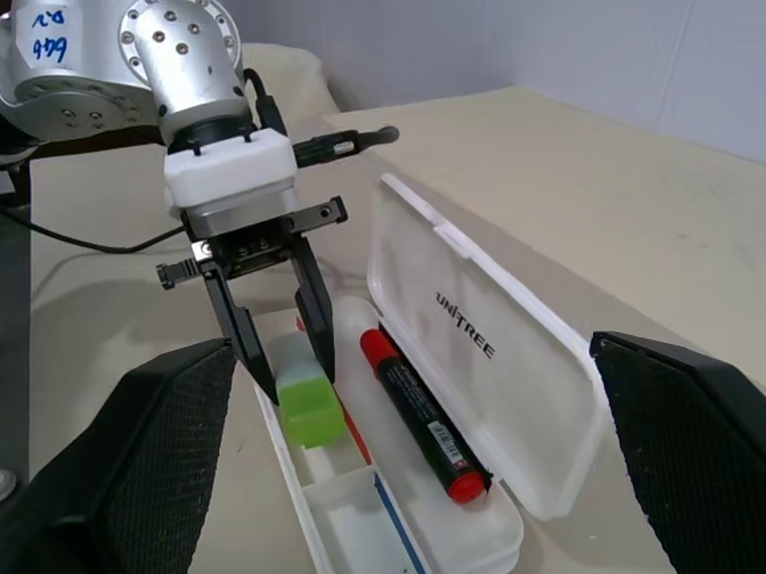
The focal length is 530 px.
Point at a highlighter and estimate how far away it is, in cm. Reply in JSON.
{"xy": [309, 404], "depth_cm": 25.8}
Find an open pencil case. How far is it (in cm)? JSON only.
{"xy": [392, 569], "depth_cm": 21.6}
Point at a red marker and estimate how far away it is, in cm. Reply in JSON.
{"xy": [416, 412], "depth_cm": 26.1}
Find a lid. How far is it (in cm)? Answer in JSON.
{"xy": [487, 331], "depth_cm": 24.5}
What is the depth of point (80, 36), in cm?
24.0
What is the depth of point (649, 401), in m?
0.082
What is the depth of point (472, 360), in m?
0.263
